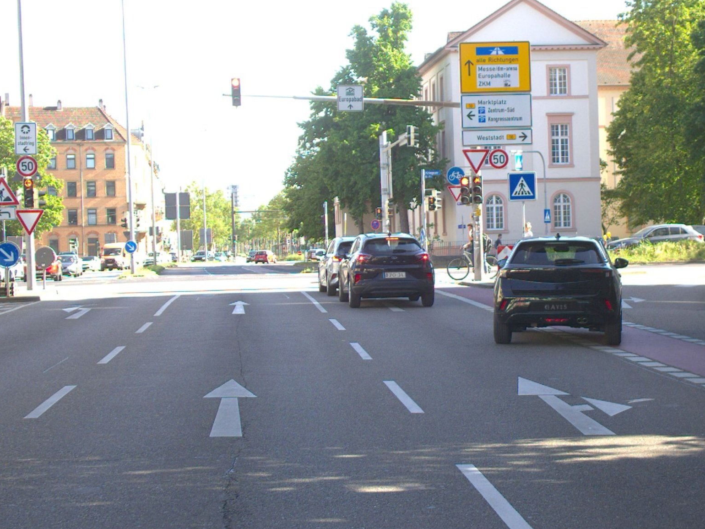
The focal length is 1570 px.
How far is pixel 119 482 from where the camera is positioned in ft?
32.5

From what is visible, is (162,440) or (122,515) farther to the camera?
(162,440)

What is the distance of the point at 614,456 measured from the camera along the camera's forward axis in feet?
36.5

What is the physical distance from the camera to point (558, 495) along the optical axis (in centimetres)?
943

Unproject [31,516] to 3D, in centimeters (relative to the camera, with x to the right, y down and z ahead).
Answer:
(-179, 140, 878)

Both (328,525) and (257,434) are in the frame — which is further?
(257,434)

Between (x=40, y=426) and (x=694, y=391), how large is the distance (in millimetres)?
6507

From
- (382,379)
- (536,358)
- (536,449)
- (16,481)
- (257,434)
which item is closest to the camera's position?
(16,481)

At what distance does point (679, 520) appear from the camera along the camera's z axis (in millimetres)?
8562

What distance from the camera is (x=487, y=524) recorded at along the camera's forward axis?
8434 mm

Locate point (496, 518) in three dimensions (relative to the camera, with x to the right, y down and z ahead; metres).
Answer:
(0.79, 1.39, 8.63)

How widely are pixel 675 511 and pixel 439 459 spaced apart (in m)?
2.35

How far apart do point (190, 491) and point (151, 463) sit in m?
1.32

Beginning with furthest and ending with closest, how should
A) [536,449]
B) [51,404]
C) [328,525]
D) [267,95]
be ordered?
[267,95], [51,404], [536,449], [328,525]

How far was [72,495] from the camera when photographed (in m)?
9.40

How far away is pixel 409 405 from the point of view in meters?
14.3

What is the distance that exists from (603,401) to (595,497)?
5.43 m

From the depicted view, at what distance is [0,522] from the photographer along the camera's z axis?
853 cm

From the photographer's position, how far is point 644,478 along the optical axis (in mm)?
10030

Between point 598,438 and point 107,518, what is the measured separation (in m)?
4.73

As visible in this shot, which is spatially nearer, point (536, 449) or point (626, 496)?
point (626, 496)

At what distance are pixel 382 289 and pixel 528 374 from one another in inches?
562

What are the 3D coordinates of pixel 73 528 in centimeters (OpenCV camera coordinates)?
(-149, 139, 837)
